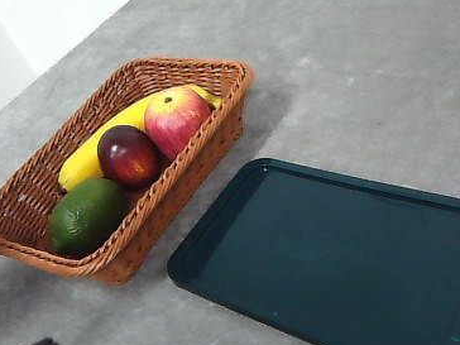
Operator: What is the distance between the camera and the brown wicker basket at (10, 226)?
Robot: The depth is 58.0 centimeters.
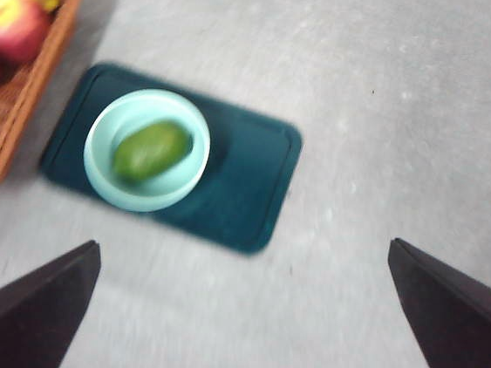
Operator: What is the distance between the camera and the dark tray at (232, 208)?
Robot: The depth is 43.9 centimeters.
